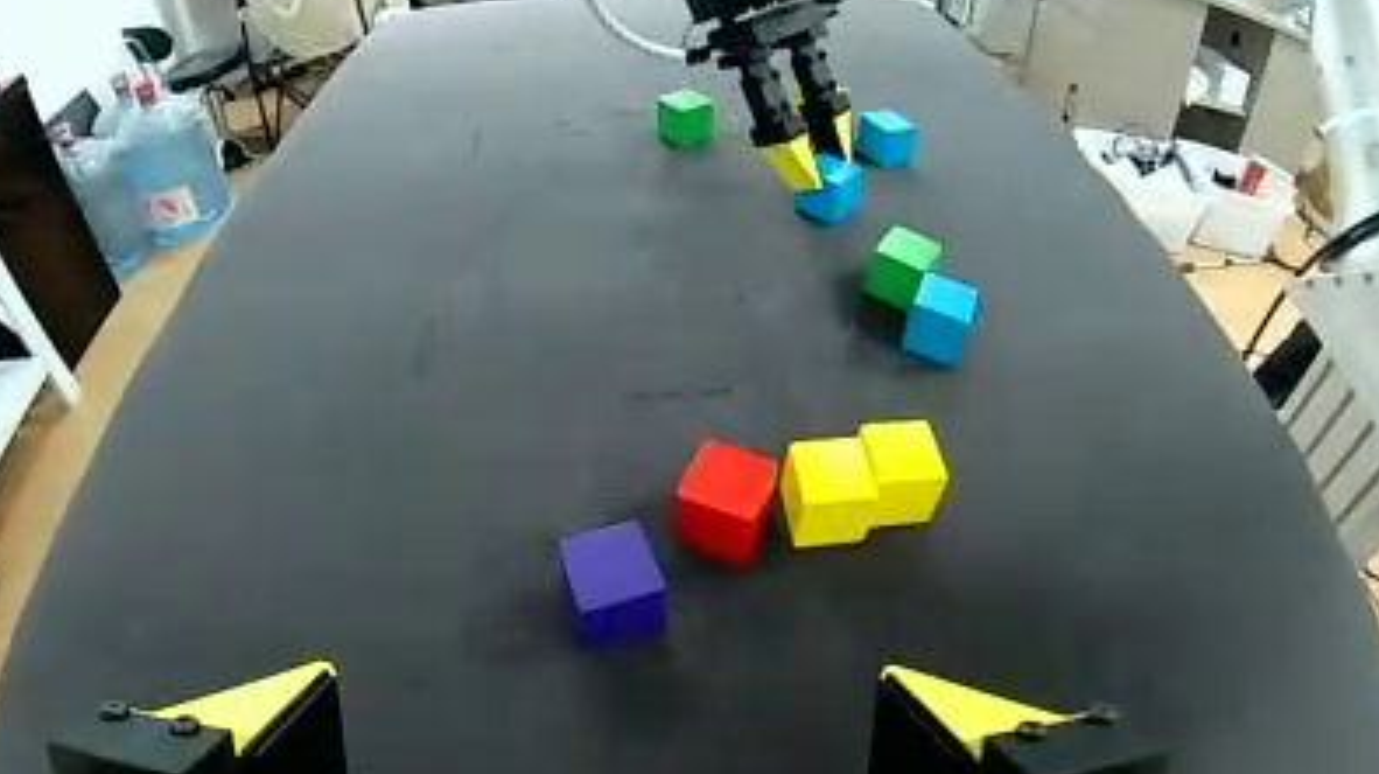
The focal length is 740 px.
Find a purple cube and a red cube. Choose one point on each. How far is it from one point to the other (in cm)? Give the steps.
Purple cube: pixel (614, 576), depth ~ 24.6 cm
Red cube: pixel (722, 506), depth ~ 26.3 cm
Difference across the image ~ 4.5 cm
Depth difference = 26.3 - 24.6 = 1.7 cm
Total distance = sqrt(difference across the image**2 + depth difference**2) = sqrt(4.5**2 + 1.7**2) = 4.8 cm
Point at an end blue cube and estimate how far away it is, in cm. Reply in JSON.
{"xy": [838, 197], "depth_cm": 41.8}
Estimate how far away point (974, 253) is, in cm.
40.7
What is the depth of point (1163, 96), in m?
1.55
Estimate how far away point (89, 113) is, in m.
1.82
